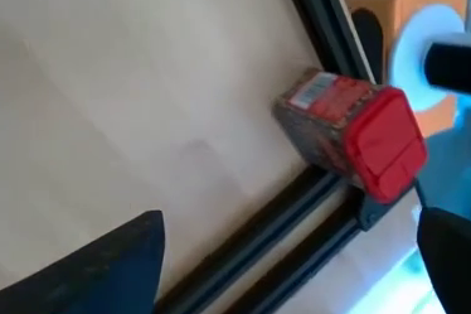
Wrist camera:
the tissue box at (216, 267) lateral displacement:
Can't see any tissue box.
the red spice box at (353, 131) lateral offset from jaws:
4.8 centimeters to the right.
